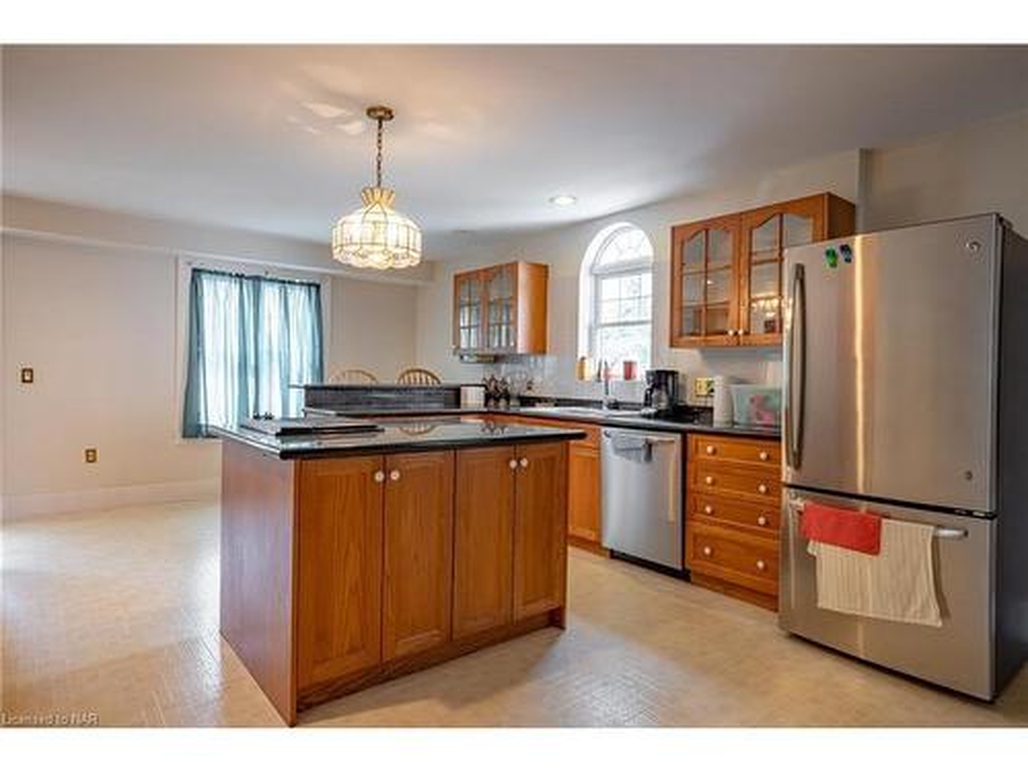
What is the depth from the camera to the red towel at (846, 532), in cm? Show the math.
Opposite edges: (800, 518), (881, 536)
Actual size across the view ~ 33.0 cm
Apparent size = sqrt((881 - 800)**2 + (536 - 518)**2) = 83 px
Focal length ~ 620 px
Depth = focal length * actual size / apparent size = 620 * 33.0 / 83 = 246.5 cm
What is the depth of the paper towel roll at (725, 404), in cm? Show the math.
Opposite edges: (725, 375), (721, 426)
Actual size across the view ~ 30.2 cm
Apparent size = sqrt((725 - 721)**2 + (426 - 375)**2) = 51 px
Depth = focal length * actual size / apparent size = 620 * 30.2 / 51 = 367.1 cm
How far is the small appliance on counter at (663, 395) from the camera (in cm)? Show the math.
Opposite edges: (661, 368), (661, 416)
Actual size across the view ~ 32.2 cm
Apparent size = 416 - 368 = 48 px
Depth = focal length * actual size / apparent size = 620 * 32.2 / 48 = 415.9 cm
